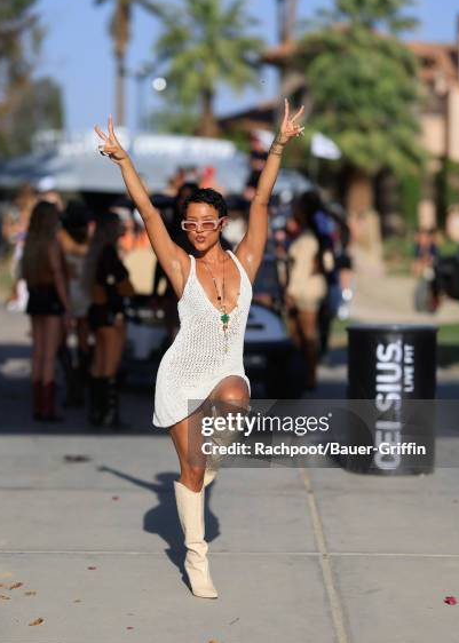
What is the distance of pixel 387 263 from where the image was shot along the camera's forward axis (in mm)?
49699

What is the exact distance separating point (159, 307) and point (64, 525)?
4.70 meters

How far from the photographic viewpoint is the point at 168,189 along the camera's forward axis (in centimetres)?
1599

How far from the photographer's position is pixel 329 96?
5499 cm

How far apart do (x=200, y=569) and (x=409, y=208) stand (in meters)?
54.8

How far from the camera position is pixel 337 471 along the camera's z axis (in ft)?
30.9

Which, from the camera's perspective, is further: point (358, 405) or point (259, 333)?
point (259, 333)

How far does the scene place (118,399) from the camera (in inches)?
439

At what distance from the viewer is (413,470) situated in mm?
9194

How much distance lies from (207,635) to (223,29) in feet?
211

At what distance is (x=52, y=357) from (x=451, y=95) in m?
56.6

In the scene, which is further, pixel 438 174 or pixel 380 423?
pixel 438 174

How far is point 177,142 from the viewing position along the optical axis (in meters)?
42.6

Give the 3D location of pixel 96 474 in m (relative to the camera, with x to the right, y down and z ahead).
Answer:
(-0.86, 0.99, 9.31)

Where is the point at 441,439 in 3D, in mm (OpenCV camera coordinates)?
(1564, 875, 10641)

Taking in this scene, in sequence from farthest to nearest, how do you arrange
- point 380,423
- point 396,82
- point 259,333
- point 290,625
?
1. point 396,82
2. point 259,333
3. point 380,423
4. point 290,625

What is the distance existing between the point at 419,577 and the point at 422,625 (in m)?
0.81

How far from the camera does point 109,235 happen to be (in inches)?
427

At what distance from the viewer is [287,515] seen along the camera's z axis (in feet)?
26.5

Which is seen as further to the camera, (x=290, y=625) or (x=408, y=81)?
(x=408, y=81)

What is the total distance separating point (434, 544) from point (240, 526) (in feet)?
3.47

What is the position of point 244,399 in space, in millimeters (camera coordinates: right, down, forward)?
(63, 331, 6076)

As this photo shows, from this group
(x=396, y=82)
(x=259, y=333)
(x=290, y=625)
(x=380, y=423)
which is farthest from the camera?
(x=396, y=82)
